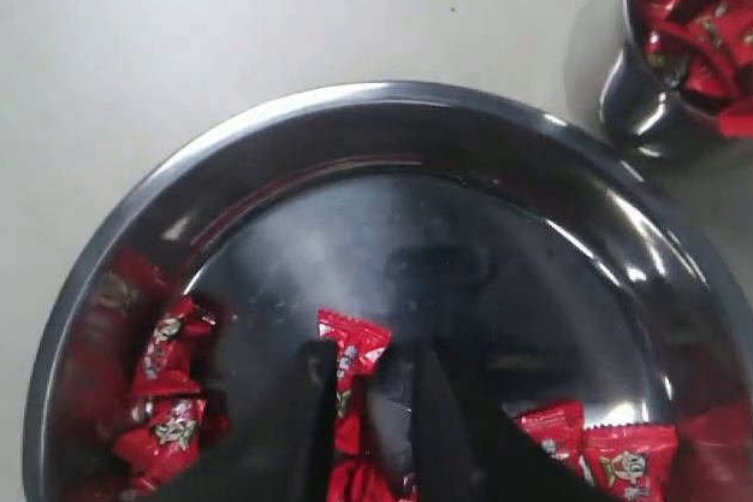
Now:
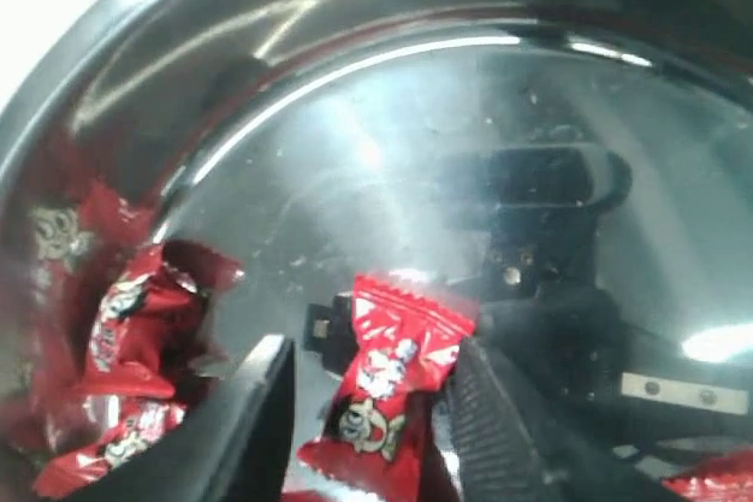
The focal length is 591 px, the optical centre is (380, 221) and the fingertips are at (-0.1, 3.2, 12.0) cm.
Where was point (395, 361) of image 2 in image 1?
[344, 358]
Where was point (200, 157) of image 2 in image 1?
[213, 242]
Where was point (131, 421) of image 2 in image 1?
[170, 411]
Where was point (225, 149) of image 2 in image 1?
[229, 238]
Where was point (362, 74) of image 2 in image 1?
[313, 191]
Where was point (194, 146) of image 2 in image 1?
[210, 236]
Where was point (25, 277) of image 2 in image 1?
[93, 322]
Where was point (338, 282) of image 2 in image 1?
[306, 315]
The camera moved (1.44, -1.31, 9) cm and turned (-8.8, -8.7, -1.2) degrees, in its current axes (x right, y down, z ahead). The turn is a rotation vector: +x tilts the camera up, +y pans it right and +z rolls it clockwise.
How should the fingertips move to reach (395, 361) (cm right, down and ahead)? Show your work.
Match in image 1: (344, 358)
Lens distortion: small
Without the rotation = (344, 358) rotated by (8.8, 8.7, 1.2) degrees = (432, 265)
Shift in y = 265 - 361 = -96 px
Pixels from centre = 265 - 221 = 44 px
Depth = (focal length · move down - pixels from centre · move ahead) / shift = (591 · (-1.31) - 44 · 9) / (-96) = (-774.21 - 396) / (-96) = -1170.21 / (-96) = 12.2 cm
Right of the camera = (x - centre x) · depth / focal length = (395 - 380) · 12.2 / 591 = 0.3 cm
Down from the camera = (y - centre y) · depth / focal length = (361 - 221) · 12.2 / 591 = 2.9 cm
From the fingertips = (right, down, depth) - fingertips = (0.3, 2.9, 12.2) - (-0.1, 3.2, 12.0) = (0.4, -0.3, 0.2) cm
Is that point where the fingertips would close? yes
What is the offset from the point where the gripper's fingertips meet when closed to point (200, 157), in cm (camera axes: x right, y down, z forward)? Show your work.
Match in image 1: (213, 242)
Lens distortion: small
Without the rotation = (213, 242) rotated by (8.8, 8.7, 1.2) degrees = (307, 149)
Shift in x = 307 - 200 = 107 px
Pixels from centre = 307 - 380 = -73 px
Depth = (focal length · move right - pixels from centre · move ahead) / shift = (591 · 1.44 - (-73) · 9) / 107 = (851.04 - (-657)) / 107 = 1508.04 / 107 = 14.1 cm
Right of the camera = (x - centre x) · depth / focal length = (200 - 380) · 14.1 / 591 = -4.3 cm
Down from the camera = (y - centre y) · depth / focal length = (157 - 221) · 14.1 / 591 = -1.5 cm
From the fingertips = (right, down, depth) - fingertips = (-4.3, -1.5, 14.1) - (-0.1, 3.2, 12.0) = (-4.2, -4.7, 2.1) cm
Is that point where the fingertips would close? no
